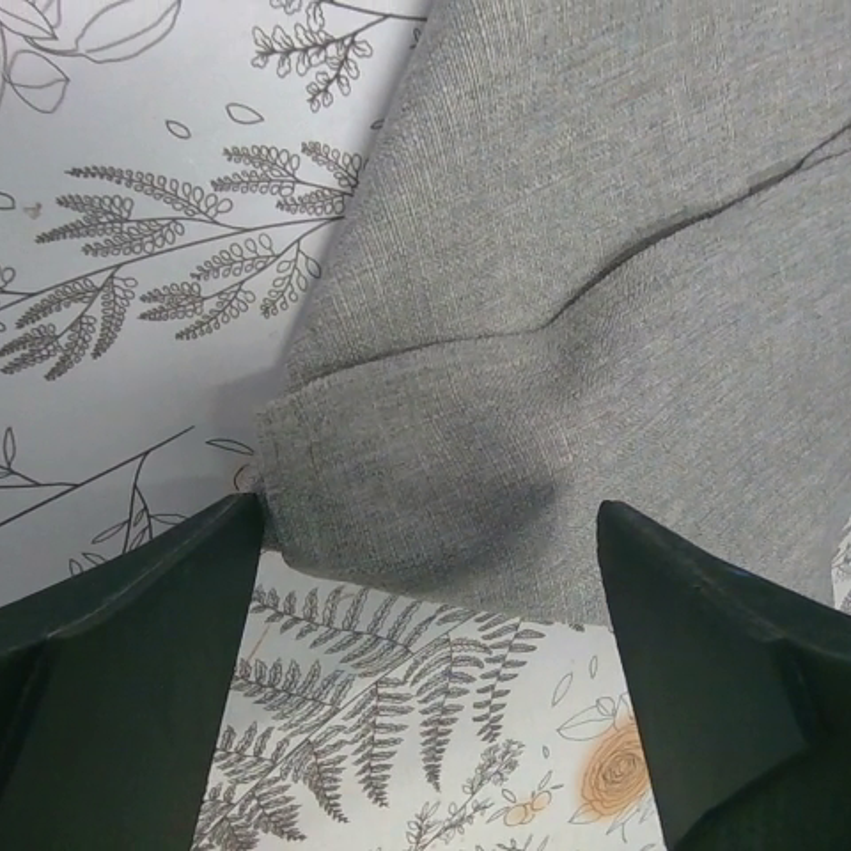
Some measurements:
how much further forward from fingertips to the cloth at pixel (x=653, y=257)
A: 17.2 cm B: 10.8 cm C: 4.3 cm D: 6.8 cm
-> D: 6.8 cm
left/right distance from the fingertips to the cloth at pixel (x=653, y=257)
A: left by 5.8 cm B: right by 5.8 cm
-> B: right by 5.8 cm
